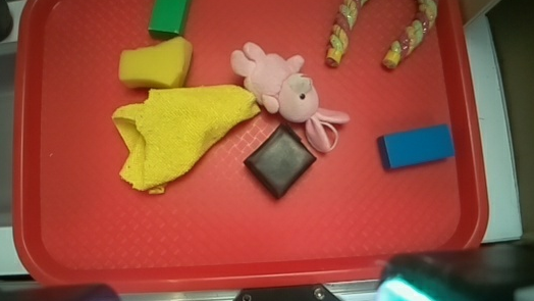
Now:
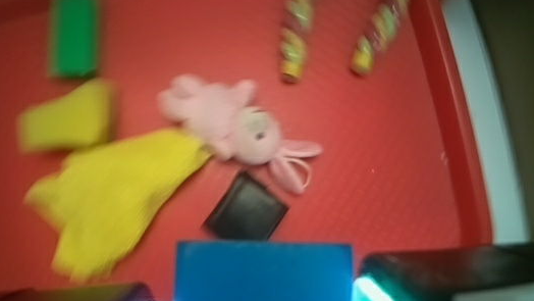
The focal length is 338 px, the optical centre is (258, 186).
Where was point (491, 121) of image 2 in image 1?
[496, 128]
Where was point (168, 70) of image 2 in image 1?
[238, 42]
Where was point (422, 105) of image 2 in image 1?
[438, 103]
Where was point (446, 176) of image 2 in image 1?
[451, 163]
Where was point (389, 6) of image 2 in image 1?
[422, 22]
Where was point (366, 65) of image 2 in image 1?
[396, 62]
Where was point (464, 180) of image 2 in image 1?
[465, 167]
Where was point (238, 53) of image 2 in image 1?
[295, 38]
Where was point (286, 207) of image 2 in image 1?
[314, 157]
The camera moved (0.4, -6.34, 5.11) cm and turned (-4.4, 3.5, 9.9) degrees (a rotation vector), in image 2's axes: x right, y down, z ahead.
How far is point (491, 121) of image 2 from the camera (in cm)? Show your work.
Match in image 1: (496, 128)
Lens distortion: too large to triangulate
Depth: about 26.0 cm
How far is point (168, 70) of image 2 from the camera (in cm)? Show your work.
Match in image 1: (238, 42)
Lens distortion: small
Corrected for the turn = (238, 42) rotated by (4.4, -3.5, -9.9) degrees = (188, 17)
Parallax in y = 17 - 70 = -53 px
Pixels from centre = 17 - 186 = -169 px
Depth = (focal length * move down - pixels from centre * move ahead) / parallax = (338 * (-6.34) - (-169) * 5.11) / (-53) = (-2142.92 - (-863.59)) / (-53) = -1279.33 / (-53) = 24.1 cm
